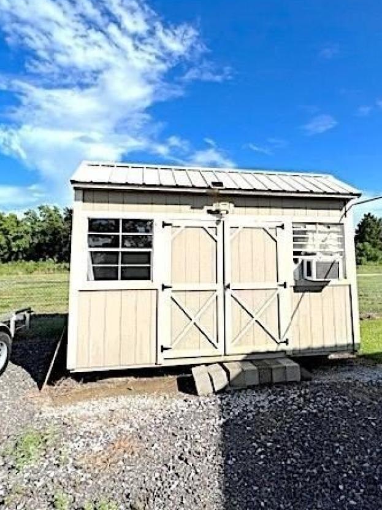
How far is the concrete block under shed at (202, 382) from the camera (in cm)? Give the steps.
Edges: (198, 365), (206, 396)
True span ≈ 38.0 cm
Span in the image = √((206 − 198)² + (396 − 365)²) = 32 px
Focal length ≈ 380 px
Depth = focal length × true span / span in the image = 380 × 38.0 / 32 = 451.2 cm
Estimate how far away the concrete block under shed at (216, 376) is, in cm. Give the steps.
Edges: (214, 363), (223, 389)
True span ≈ 33.2 cm
Span in the image = √((223 − 214)² + (389 − 363)²) = 28 px
Depth = focal length × true span / span in the image = 380 × 33.2 / 28 = 450.6 cm
